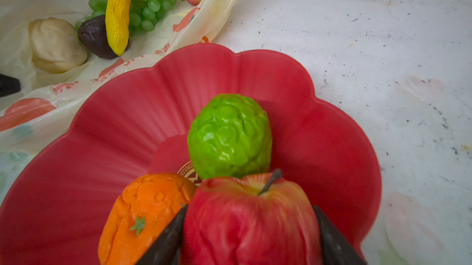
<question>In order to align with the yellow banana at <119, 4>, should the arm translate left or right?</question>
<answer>left</answer>
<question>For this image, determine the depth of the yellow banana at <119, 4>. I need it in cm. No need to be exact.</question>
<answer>about 26 centimetres</answer>
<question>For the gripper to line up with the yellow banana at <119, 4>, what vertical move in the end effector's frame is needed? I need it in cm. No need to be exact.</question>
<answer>10 centimetres up</answer>
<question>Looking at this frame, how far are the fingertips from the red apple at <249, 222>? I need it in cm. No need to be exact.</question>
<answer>about 3 centimetres</answer>
